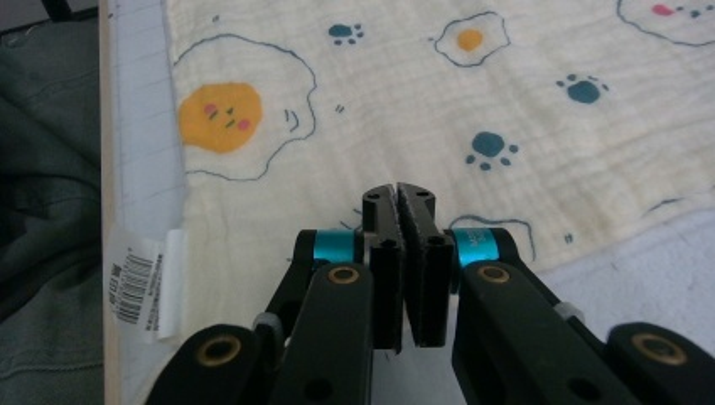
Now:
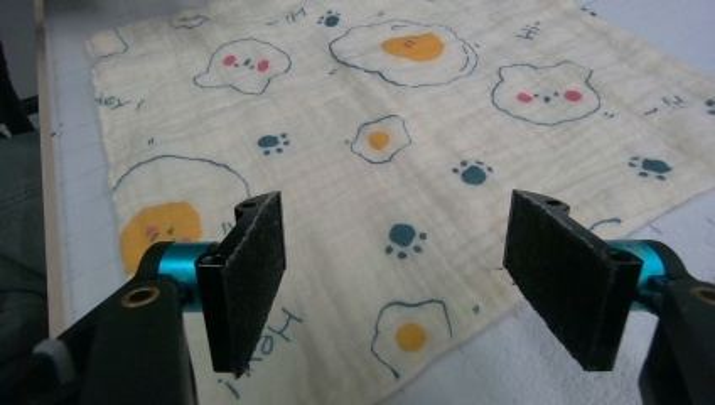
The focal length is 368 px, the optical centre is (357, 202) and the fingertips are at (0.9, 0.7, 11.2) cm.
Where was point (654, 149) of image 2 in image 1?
out of view
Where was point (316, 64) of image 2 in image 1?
out of view
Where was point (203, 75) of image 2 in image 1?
out of view
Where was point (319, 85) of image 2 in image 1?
out of view
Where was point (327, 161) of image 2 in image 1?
[406, 57]
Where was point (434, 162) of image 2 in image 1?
[535, 70]
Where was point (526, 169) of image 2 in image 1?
[654, 94]
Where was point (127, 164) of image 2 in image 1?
[190, 40]
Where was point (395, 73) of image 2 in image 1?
out of view
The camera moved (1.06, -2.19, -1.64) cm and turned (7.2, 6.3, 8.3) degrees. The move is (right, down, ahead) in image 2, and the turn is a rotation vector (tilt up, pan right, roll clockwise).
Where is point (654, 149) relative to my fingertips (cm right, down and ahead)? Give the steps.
In image 1: out of view, so can't triangulate
Estimated depth ≈ 16.7 cm
Right of the camera ≈ 13.7 cm
Down from the camera ≈ -2.4 cm
From the fingertips = (right, down, depth) − fingertips = (13.7, -2.4, 16.7) − (0.9, 0.7, 11.2) = (12.8, -3.1, 5.5) cm
Between the fingers? no
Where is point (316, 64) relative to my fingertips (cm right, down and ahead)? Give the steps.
In image 1: out of view, so can't triangulate
Estimated depth ≈ 22.1 cm
Right of the camera = (x − centre x) × depth / focal length = (316 − 357) × 22.1 / 368 = -2.5 cm
Down from the camera = (y − centre y) × depth / focal length = (64 − 202) × 22.1 / 368 = -8.3 cm
From the fingertips = (right, down, depth) − fingertips = (-2.5, -8.3, 22.1) − (0.9, 0.7, 11.2) = (-3.4, -9.0, 10.9) cm
Between the fingers? no
